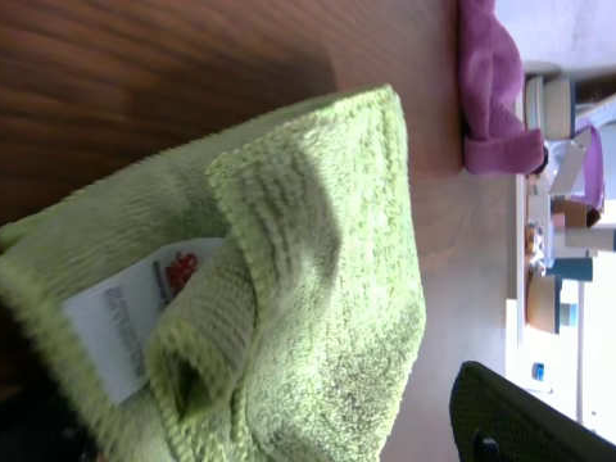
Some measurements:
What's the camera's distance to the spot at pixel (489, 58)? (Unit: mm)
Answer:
The depth is 472 mm.
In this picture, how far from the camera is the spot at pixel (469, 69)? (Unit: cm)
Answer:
I'd say 45.5 cm.
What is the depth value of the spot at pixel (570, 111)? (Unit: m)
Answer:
I'd say 1.202 m.
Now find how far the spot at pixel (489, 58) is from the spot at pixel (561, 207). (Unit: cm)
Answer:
Looks like 164.2 cm.
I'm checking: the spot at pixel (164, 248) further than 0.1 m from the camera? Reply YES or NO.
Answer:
NO
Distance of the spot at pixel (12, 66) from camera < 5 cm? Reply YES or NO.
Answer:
NO
